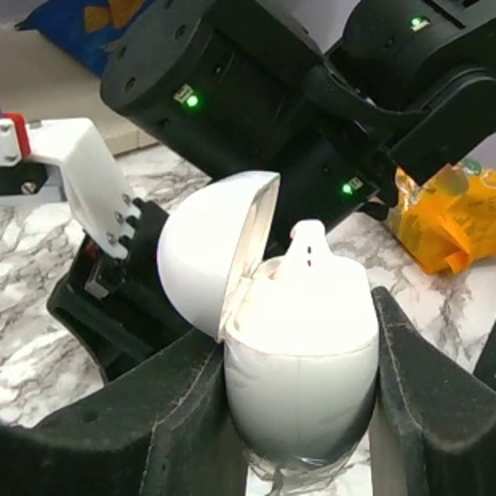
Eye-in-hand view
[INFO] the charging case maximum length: 53 mm
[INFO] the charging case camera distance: 95 mm
